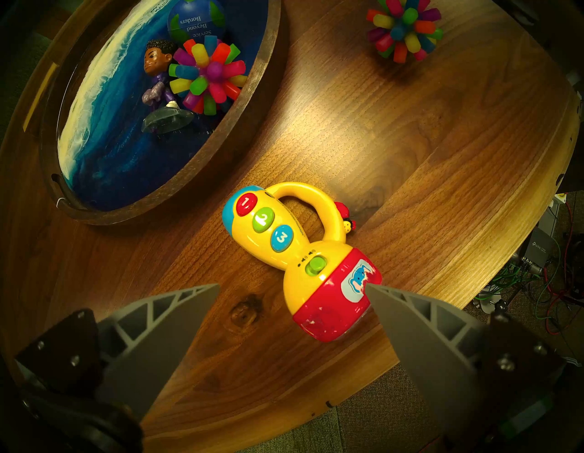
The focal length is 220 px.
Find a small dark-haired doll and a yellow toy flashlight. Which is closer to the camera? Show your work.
Small dark-haired doll: pixel (156, 73), depth ≈ 20.8 cm
Yellow toy flashlight: pixel (284, 240), depth ≈ 17.3 cm
Compare the depths: 17.3 < 20.8
Closer: yellow toy flashlight
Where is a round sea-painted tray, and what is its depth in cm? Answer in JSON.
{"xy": [259, 78], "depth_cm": 18.7}
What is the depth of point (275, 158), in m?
0.232
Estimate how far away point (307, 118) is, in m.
0.225
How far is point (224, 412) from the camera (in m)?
0.249
